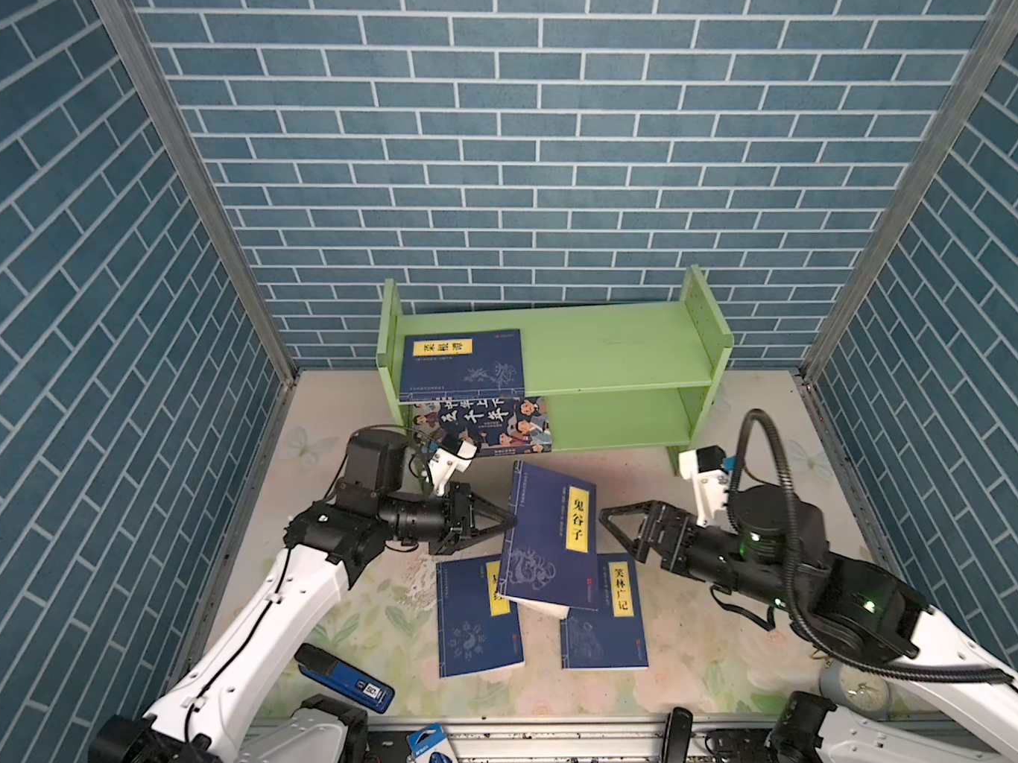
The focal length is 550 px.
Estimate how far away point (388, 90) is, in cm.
84.0
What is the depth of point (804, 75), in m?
0.82
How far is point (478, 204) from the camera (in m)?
0.97
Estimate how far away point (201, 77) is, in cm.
83.1
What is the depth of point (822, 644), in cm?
46.4
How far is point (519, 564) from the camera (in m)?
0.69
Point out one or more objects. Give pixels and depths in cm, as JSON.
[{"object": "dark blue book", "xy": [451, 574], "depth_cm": 92.8}, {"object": "blue handheld device", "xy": [326, 667], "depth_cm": 79.3}]
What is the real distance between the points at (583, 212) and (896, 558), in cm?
84.9
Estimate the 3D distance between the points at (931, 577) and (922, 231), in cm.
58.9
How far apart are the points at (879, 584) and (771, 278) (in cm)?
77.6
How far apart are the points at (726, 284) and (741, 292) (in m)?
0.04
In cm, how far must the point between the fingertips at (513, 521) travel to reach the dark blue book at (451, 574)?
27.1
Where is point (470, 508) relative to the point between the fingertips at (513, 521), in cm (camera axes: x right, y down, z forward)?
-5.1, -2.4, -4.0
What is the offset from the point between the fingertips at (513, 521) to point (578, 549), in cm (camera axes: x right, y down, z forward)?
8.7, 4.1, 2.0
